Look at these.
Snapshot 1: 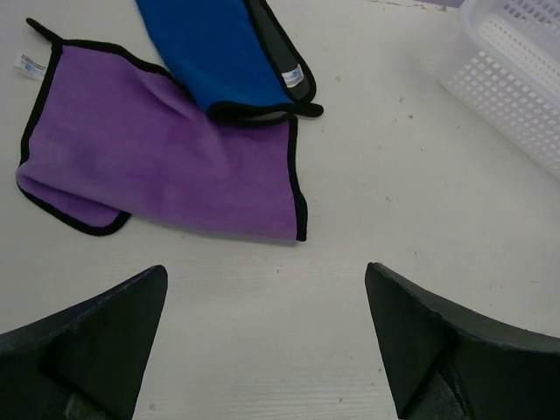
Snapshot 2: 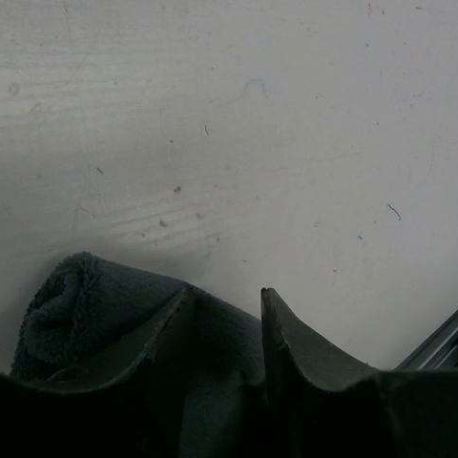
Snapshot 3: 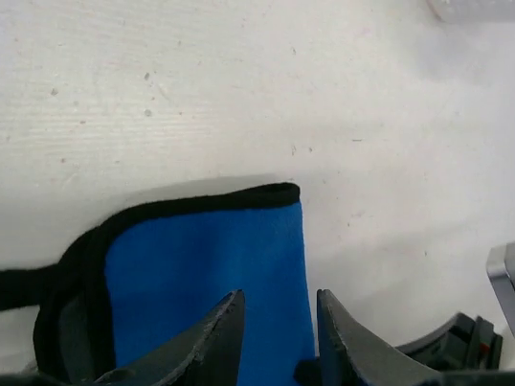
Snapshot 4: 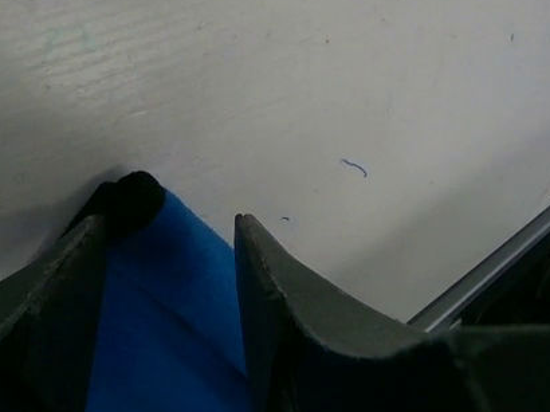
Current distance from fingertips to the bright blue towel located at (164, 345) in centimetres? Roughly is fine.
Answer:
Looks like 6 centimeters.
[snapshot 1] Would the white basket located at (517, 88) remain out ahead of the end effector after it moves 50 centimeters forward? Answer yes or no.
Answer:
no
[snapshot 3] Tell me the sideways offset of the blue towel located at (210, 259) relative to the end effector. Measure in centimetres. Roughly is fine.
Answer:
Roughly 4 centimeters left.
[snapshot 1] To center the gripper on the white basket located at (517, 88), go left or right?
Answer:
Pretty sure it's right.
